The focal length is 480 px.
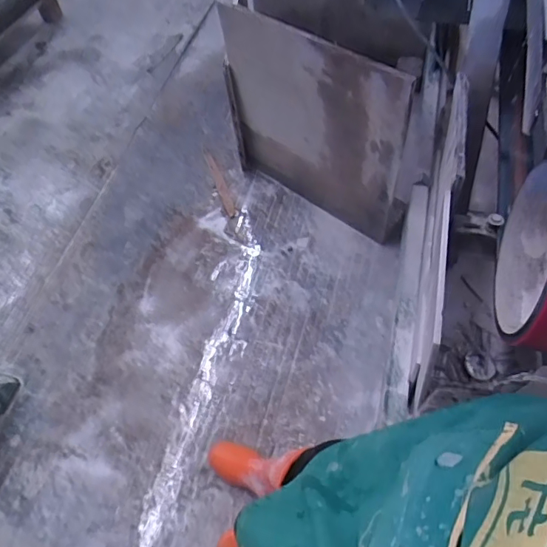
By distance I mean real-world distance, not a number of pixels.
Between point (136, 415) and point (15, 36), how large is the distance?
157.5cm

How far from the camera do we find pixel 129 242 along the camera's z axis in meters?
1.499

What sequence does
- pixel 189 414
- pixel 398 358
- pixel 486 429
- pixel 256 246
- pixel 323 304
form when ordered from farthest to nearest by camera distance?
pixel 256 246, pixel 323 304, pixel 189 414, pixel 398 358, pixel 486 429

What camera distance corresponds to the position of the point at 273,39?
1017 mm

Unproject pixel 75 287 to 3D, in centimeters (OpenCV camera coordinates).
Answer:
(-58.6, 4.2, 142.0)

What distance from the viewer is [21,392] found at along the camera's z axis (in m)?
1.274

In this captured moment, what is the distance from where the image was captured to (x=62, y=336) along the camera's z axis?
52.96 inches

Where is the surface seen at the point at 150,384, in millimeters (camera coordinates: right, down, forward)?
(-324, 293, 1269)

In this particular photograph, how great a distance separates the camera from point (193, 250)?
1467 millimetres

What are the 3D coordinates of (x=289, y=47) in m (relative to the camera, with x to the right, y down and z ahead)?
(0.034, -0.478, 0.999)

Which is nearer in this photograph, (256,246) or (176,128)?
(256,246)

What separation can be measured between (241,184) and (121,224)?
1.343 feet

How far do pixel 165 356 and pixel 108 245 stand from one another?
42.8 centimetres

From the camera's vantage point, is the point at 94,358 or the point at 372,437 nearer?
the point at 372,437

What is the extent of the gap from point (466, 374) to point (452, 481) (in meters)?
0.927

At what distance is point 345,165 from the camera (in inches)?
50.60

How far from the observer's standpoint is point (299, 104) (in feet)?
3.908

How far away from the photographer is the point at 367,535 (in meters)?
0.499

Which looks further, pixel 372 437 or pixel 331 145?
pixel 331 145

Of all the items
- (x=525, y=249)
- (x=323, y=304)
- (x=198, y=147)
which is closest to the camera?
(x=525, y=249)

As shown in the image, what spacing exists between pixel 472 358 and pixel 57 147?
1512 millimetres

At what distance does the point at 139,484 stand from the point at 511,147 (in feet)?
3.621

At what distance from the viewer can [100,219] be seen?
1.547 m
